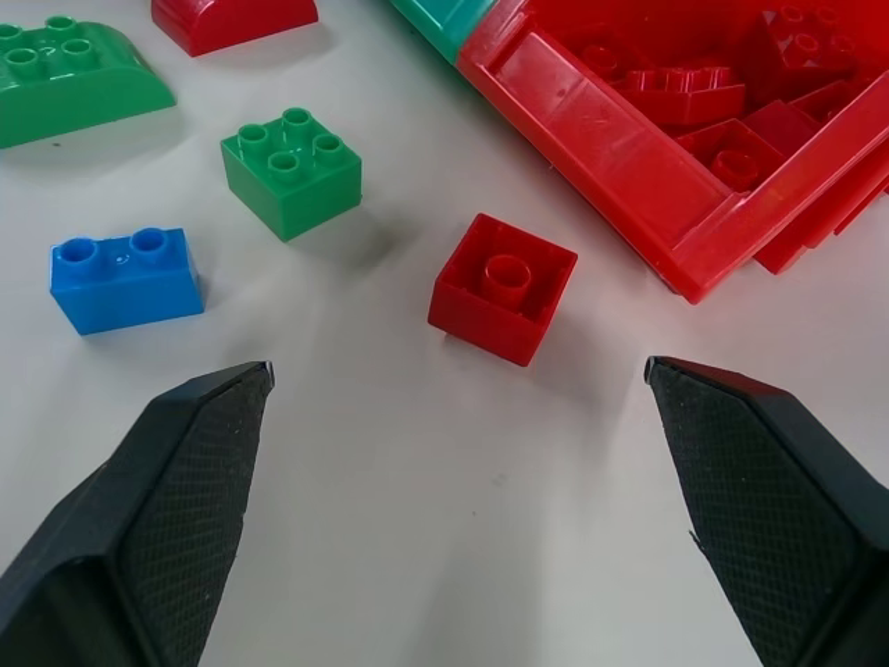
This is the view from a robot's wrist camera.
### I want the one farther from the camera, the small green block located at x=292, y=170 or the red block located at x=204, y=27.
the red block

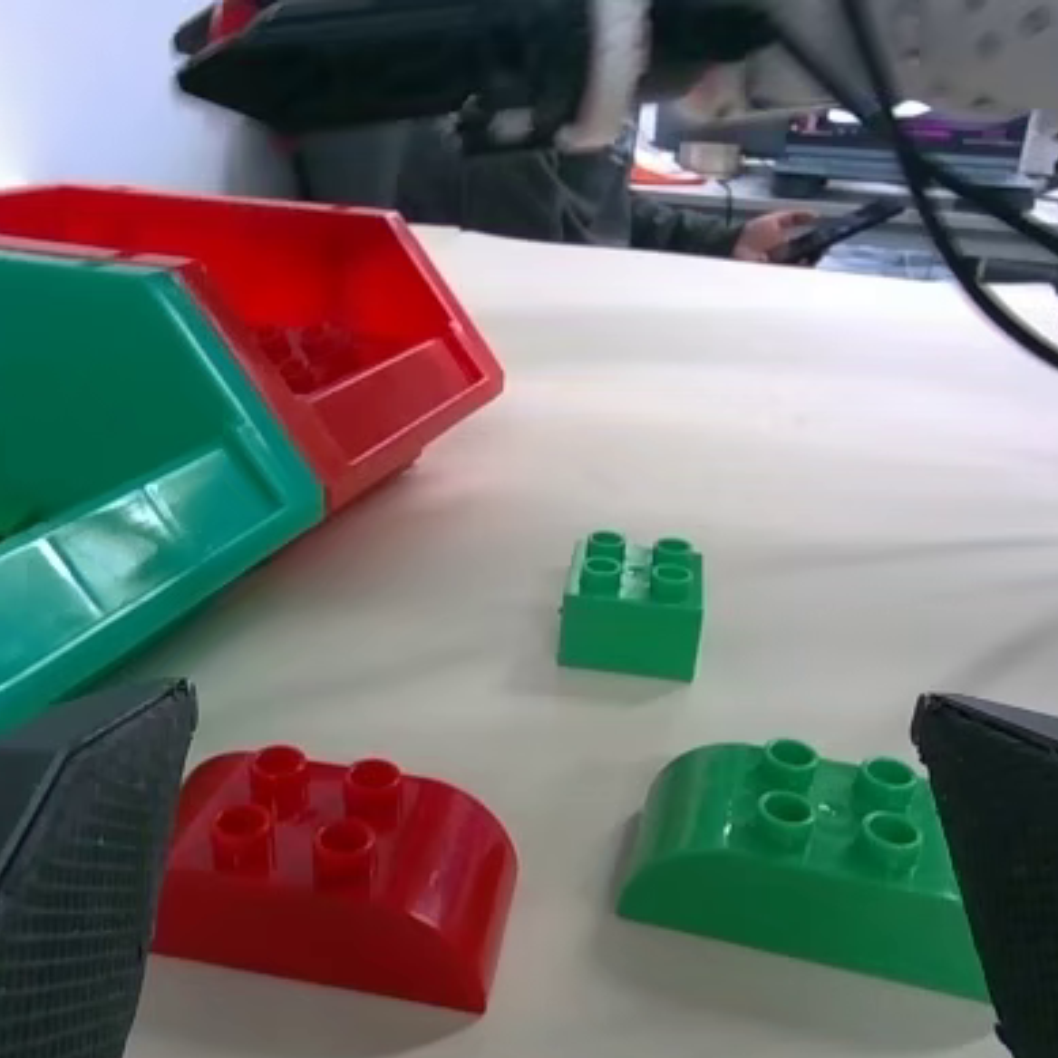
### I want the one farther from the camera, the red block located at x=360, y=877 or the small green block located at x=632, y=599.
the small green block

